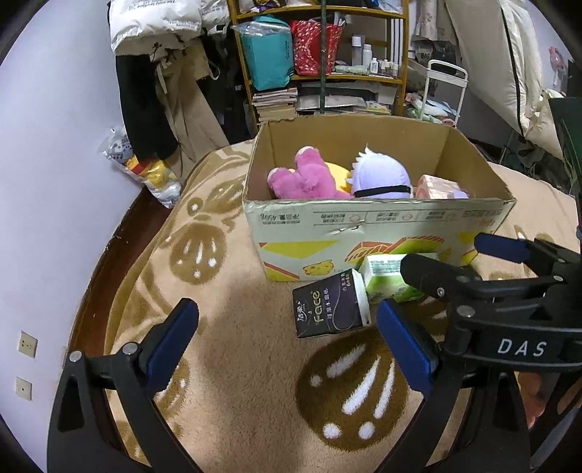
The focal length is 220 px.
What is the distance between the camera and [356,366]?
0.171 meters

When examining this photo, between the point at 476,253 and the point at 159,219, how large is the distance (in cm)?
117.5

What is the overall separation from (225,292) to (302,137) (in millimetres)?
194

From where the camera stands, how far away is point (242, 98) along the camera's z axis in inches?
34.19

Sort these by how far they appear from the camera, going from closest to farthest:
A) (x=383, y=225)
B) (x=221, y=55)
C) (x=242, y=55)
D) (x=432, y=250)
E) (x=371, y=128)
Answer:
(x=383, y=225)
(x=432, y=250)
(x=371, y=128)
(x=242, y=55)
(x=221, y=55)

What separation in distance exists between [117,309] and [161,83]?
30.34 inches

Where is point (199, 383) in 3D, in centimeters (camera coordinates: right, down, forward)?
(-8.6, 14.2, 17.2)

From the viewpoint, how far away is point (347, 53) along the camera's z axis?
2.389ft

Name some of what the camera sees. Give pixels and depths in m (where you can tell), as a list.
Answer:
- pale pink wrapped tissue pack [436,187]: 0.207 m
- green-and-white tissue pack [385,278]: 0.161 m
- pink plush bear [305,178]: 0.191 m
- open brown cardboard box [363,232]: 0.156 m
- black band [382,191]

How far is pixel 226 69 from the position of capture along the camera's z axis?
0.787 meters

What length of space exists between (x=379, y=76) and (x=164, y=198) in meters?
1.125

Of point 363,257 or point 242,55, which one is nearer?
point 363,257

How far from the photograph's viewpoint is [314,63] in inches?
27.07

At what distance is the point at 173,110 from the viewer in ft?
2.323

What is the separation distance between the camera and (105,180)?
72.2 cm

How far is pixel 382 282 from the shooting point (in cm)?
16.2

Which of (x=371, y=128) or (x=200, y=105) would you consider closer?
(x=371, y=128)

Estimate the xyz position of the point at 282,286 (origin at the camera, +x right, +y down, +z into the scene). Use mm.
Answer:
(-5, 51, 227)
